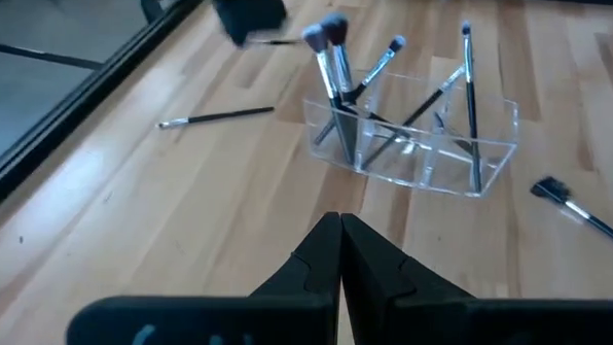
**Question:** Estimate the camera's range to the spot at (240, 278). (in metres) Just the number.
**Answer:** 0.287

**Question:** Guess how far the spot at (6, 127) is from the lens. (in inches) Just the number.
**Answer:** 65.1

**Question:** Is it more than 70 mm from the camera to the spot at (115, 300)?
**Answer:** nope

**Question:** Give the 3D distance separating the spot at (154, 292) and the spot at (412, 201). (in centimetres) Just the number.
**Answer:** 24.7

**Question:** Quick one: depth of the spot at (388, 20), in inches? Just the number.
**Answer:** 20.8

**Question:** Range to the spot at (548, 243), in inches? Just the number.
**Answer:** 11.3

